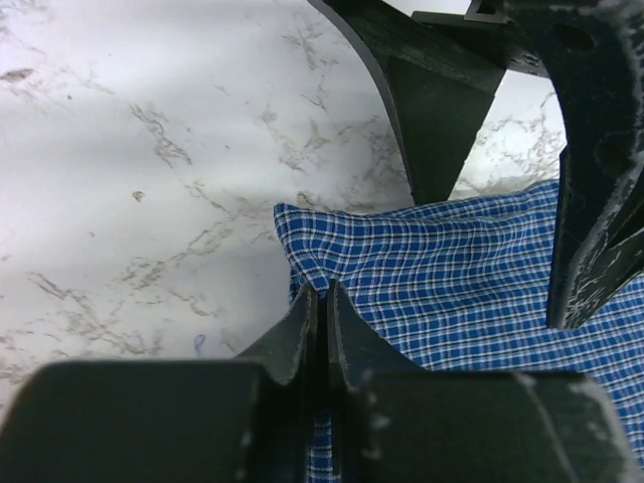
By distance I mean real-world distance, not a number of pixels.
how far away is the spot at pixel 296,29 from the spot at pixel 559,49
Estimated: 7.1 in.
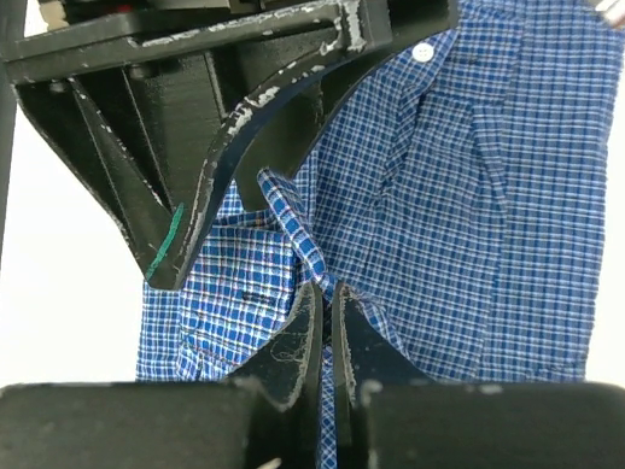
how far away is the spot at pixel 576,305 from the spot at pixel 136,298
Estimated: 11.2 in.
